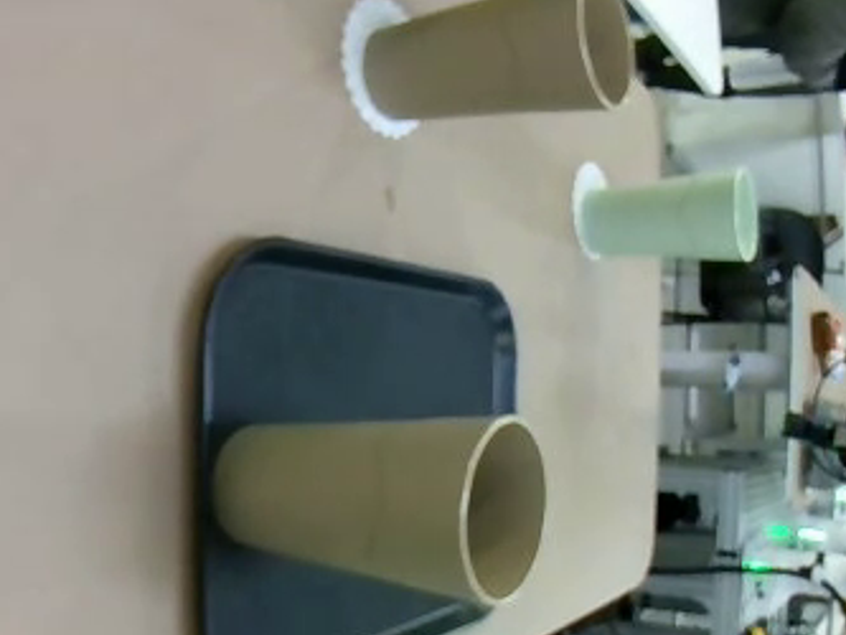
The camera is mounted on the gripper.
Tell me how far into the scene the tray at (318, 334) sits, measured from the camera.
54.4 centimeters.
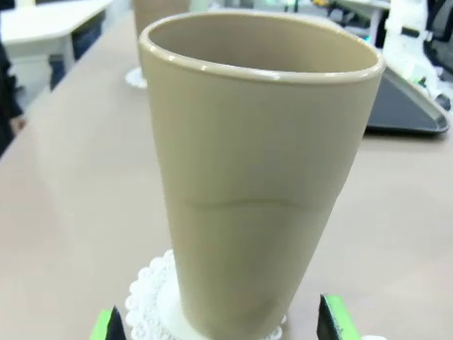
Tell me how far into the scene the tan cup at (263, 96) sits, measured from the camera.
8.5 centimeters.
